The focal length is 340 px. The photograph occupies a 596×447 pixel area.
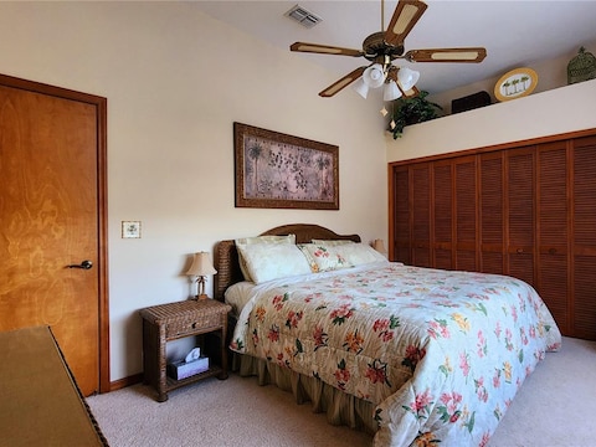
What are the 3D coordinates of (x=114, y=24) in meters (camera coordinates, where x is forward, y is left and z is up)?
(2.63, 1.30, 1.43)

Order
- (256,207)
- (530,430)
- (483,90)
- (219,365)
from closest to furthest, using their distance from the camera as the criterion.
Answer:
1. (530,430)
2. (219,365)
3. (256,207)
4. (483,90)

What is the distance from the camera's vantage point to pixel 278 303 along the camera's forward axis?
2.37 metres

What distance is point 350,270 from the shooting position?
327 cm

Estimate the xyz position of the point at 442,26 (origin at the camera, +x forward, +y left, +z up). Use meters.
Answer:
(3.00, -1.34, 1.81)

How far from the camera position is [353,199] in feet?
14.2

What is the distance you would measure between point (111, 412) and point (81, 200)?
139 cm

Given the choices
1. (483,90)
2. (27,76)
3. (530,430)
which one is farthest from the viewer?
(483,90)

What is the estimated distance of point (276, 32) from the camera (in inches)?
129

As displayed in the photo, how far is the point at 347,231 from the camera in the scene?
4.24 metres

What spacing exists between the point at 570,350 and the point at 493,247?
4.13 ft

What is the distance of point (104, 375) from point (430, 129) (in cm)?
412

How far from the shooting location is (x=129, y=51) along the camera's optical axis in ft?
8.80

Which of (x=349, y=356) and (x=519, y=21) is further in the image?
(x=519, y=21)

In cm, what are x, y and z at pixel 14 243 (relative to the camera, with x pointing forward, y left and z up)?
(229, 171, -12)

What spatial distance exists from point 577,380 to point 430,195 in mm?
2525

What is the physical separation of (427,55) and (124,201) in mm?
2304

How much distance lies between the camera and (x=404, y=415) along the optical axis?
145cm

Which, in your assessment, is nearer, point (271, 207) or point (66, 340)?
point (66, 340)

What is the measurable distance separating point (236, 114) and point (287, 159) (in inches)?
26.8

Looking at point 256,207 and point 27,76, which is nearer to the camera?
point 27,76

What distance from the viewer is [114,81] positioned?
8.60 ft

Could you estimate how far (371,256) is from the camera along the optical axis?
12.0 ft
